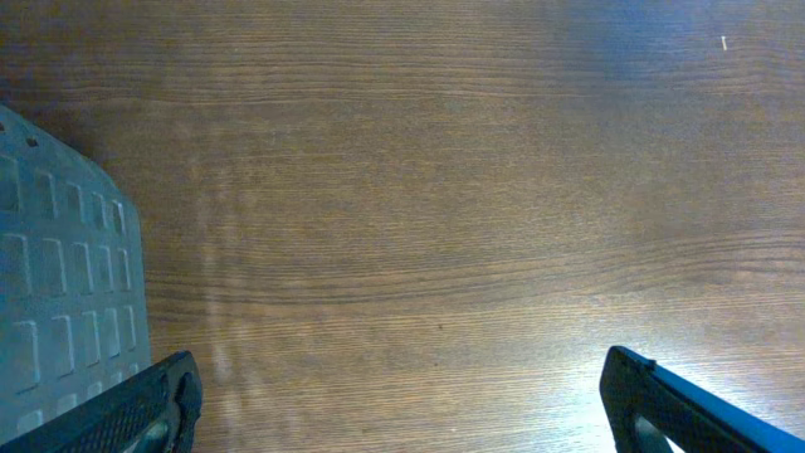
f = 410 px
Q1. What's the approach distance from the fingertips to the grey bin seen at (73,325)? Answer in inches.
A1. Approximately 3.8 inches

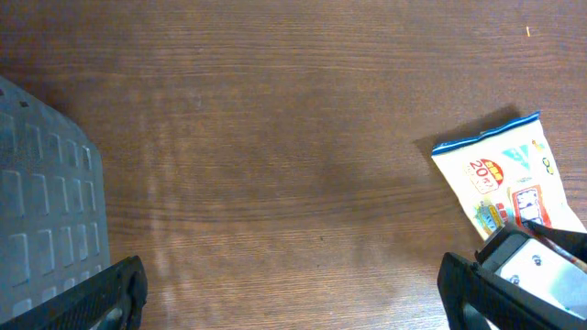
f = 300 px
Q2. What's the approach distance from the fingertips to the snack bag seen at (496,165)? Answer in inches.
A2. Approximately 8.3 inches

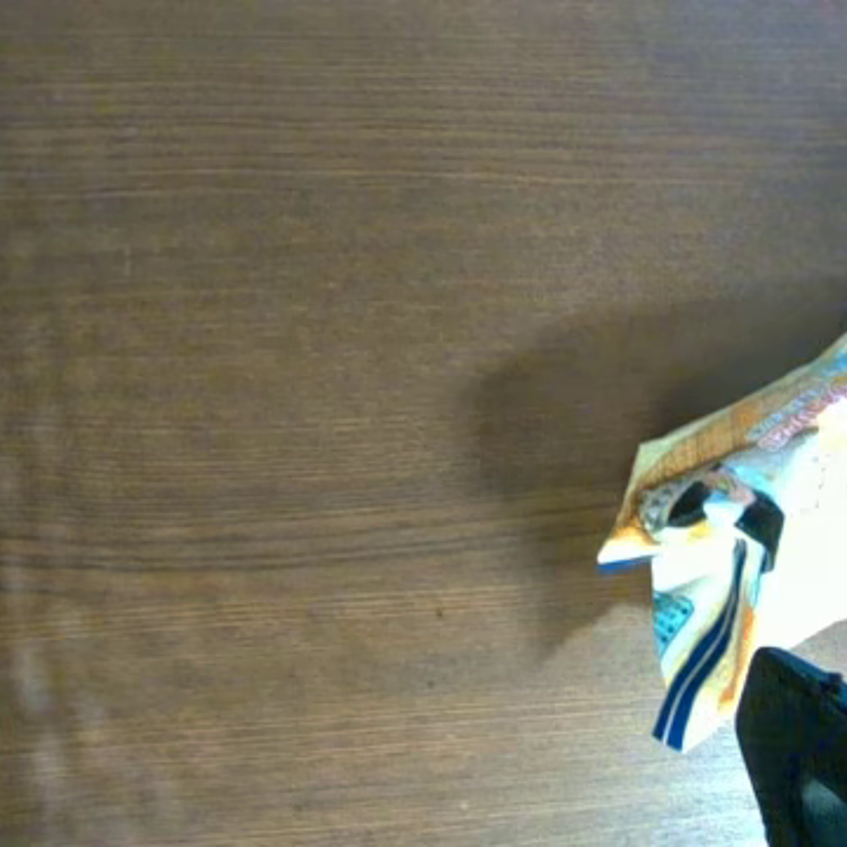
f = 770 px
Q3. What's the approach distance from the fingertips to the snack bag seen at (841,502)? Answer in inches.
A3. Approximately 7.3 inches

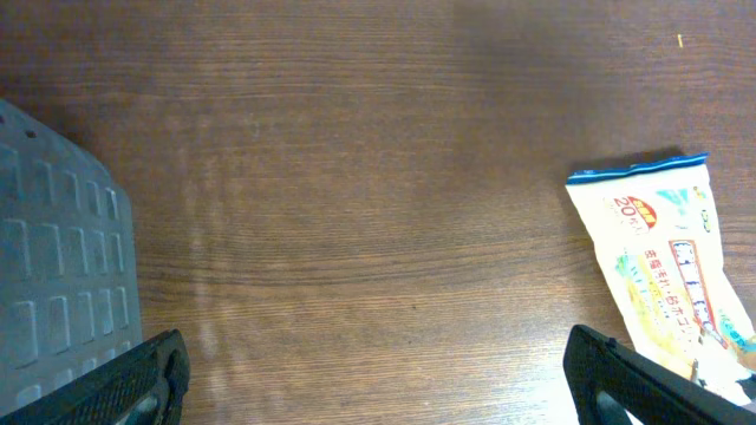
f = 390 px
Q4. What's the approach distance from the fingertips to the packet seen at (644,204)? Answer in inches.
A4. Approximately 8.7 inches

